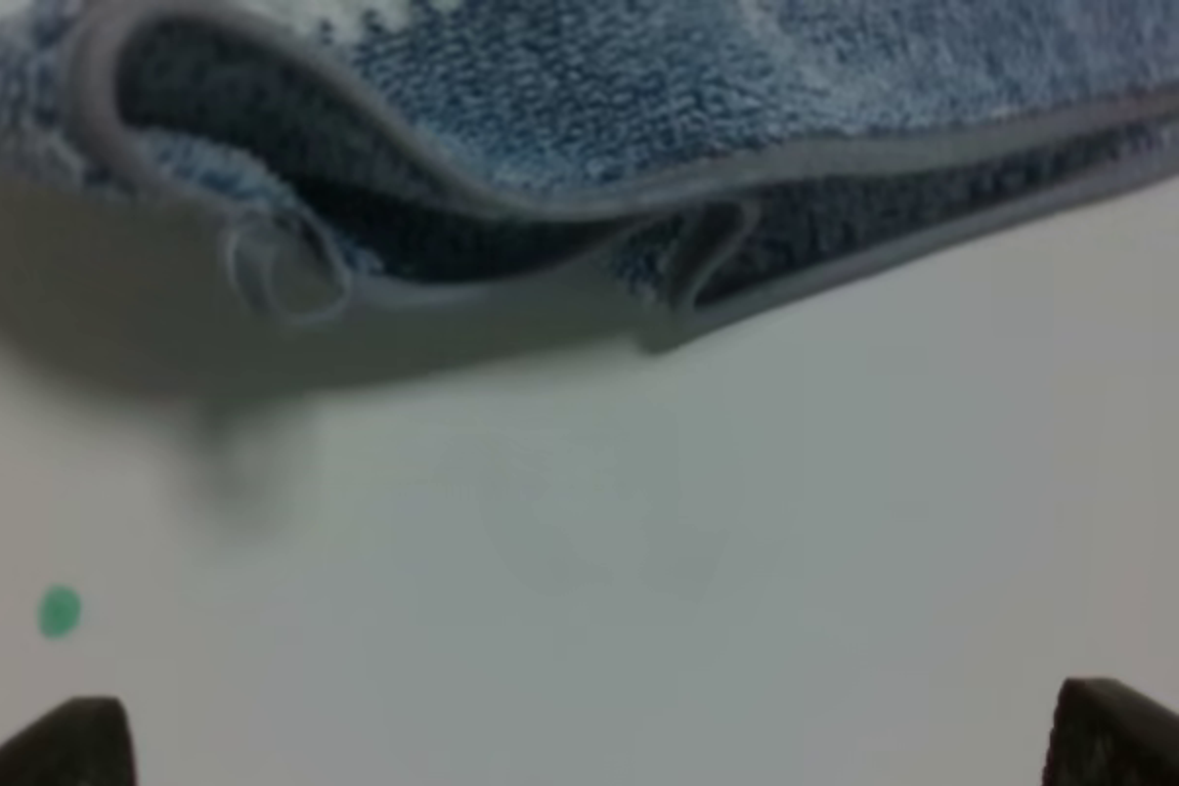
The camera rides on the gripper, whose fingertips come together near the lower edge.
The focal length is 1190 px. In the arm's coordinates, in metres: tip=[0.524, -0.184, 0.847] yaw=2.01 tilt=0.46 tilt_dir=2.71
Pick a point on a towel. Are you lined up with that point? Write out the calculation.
Towel: pixel (751, 155)
Spot straight below the gripper: (356, 586)
Gap right in the image: about 0.052 m
Gap up in the image: about 0.072 m
Image right, in the arm's axes = (cos(yaw), sin(yaw)) = (cos(2.01), sin(2.01)) = (-0.425, 0.905)
Image up, in the arm's axes = (-sin(yaw), cos(yaw)) = (-0.905, -0.425)
Move = gap right * image right + gap up * image up = 0.052 * (-0.425, 0.905) + 0.072 * (-0.905, -0.425) = (-0.087, 0.016) m
Target = tip + move = (0.524, -0.184) + (-0.087, 0.016) = (0.437, -0.168) m
Distance to move = sqrt((-0.087)^2 + 0.016^2) = 0.088 m
Lined up (within 0.02 m)? 0.088 >= 0.02, so no
